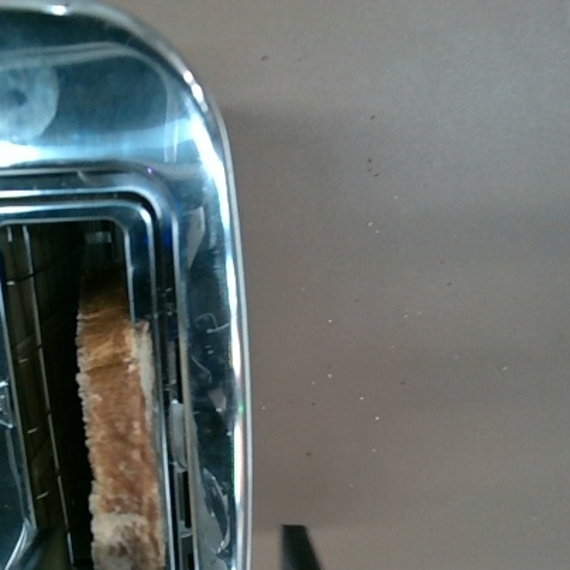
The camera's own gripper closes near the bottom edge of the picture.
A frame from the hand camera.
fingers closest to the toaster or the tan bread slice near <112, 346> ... the tan bread slice
